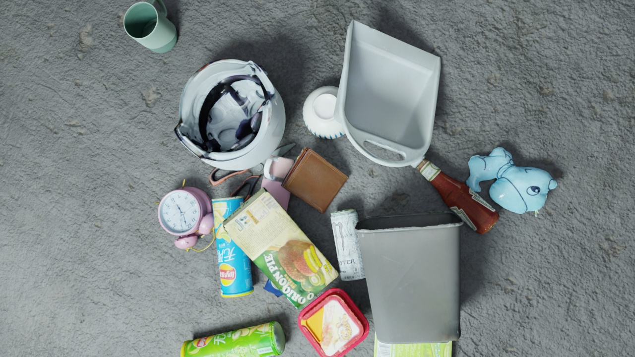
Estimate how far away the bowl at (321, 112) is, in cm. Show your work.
Opposite edges: (325, 86), (325, 139)
True size parallel to the image plane ≈ 11.5 cm
Size in the image = 139 − 86 = 53 px
Focal length ≈ 460 px
Distance = focal length × true size ÷ size in the image = 460 × 11.5 ÷ 53 = 99.8 cm
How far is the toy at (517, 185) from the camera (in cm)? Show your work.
Opposite edges: (468, 161), (545, 202)
True size parallel to the image plane ≈ 17.7 cm
Size in the image = √((545 − 468)² + (202 − 161)²) = 87 px
Distance = focal length × true size ÷ size in the image = 460 × 17.7 ÷ 87 = 93.6 cm
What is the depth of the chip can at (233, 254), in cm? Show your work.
Opposite edges: (226, 197), (237, 296)
True size parallel to the image plane ≈ 21.6 cm
Size in the image = √((237 − 226)² + (296 − 197)²) = 100 px
Distance = focal length × true size ÷ size in the image = 460 × 21.6 ÷ 100 = 99.4 cm
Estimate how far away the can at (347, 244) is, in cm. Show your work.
Opposite edges: (343, 209), (353, 280)
True size parallel to the image plane ≈ 15.1 cm
Size in the image = √((353 − 343)² + (280 − 209)²) = 72 px
Distance = focal length × true size ÷ size in the image = 460 × 15.1 ÷ 72 = 96.5 cm
